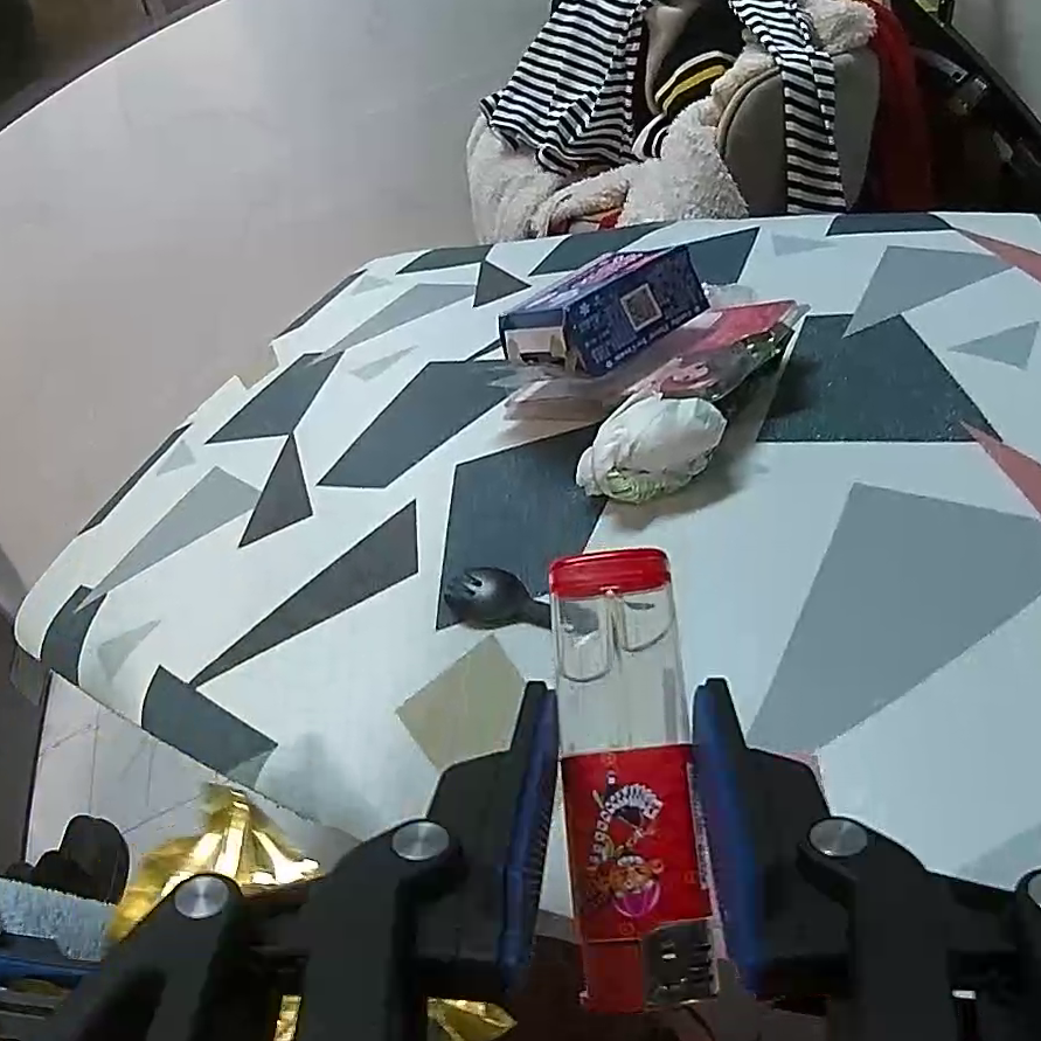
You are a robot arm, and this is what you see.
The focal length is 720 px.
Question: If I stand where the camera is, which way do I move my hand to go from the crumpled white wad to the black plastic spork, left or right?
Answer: Left.

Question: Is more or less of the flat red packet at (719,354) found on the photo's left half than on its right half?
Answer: Less.

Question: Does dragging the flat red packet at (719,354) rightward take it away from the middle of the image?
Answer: Yes.

